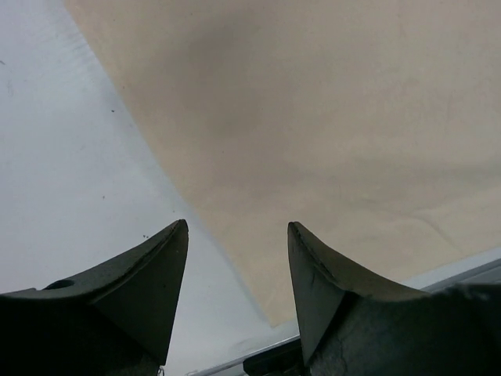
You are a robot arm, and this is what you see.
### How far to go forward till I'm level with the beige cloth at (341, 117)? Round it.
10cm

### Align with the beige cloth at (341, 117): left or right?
right

